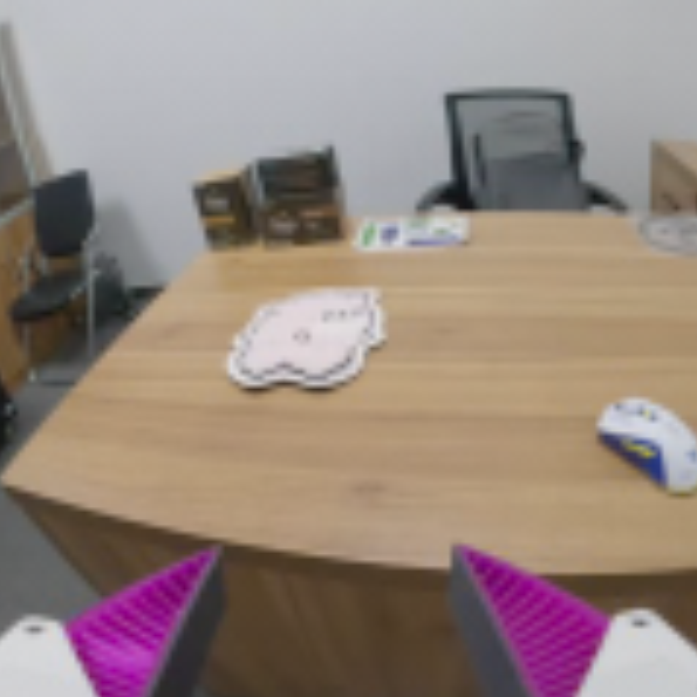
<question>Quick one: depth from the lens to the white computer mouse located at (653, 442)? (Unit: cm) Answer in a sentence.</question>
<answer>Relative to the camera, the white computer mouse located at (653, 442) sits at a depth of 38.9 cm.</answer>
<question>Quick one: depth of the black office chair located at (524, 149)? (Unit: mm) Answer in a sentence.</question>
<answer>Along the camera's viewing axis, the black office chair located at (524, 149) is 1378 mm out.</answer>
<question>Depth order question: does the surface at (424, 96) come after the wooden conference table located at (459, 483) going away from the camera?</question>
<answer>yep</answer>
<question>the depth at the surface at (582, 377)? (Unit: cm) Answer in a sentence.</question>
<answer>In this image, the depth of the surface at (582, 377) is roughly 51.9 cm.</answer>
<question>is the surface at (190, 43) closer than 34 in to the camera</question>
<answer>nope</answer>
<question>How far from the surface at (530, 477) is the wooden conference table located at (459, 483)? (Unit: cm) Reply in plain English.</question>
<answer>Straight-line distance, the wooden conference table located at (459, 483) to the surface at (530, 477): 6.3 cm.</answer>
